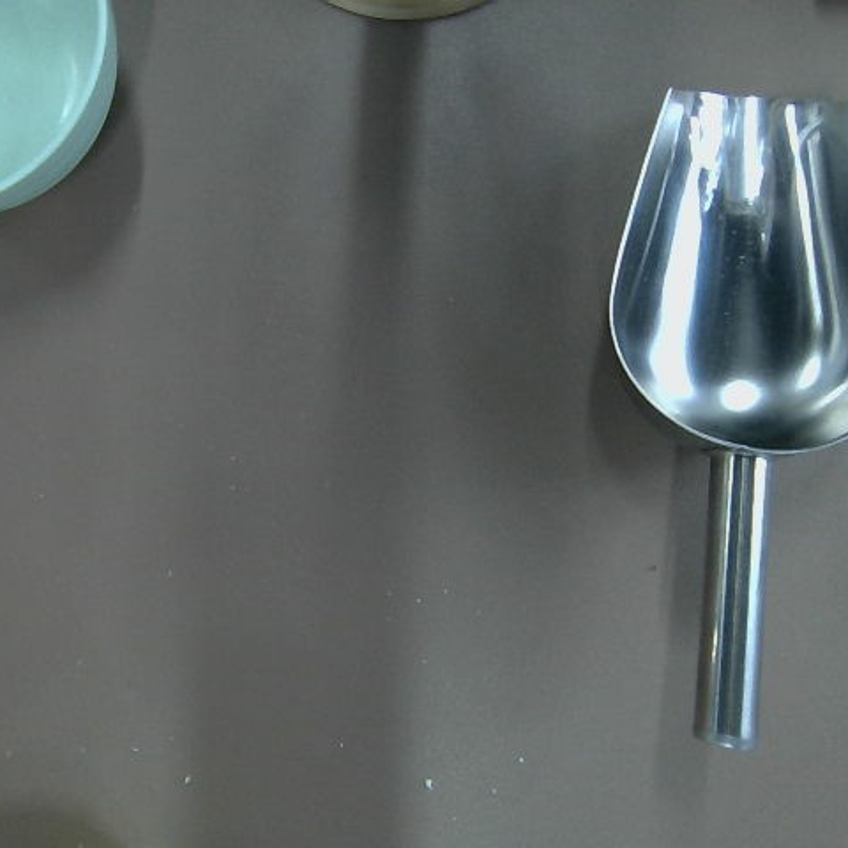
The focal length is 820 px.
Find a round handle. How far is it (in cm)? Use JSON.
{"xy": [734, 601], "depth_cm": 26.4}
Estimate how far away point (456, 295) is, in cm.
33.1
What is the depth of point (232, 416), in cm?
33.9
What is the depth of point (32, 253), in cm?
35.5
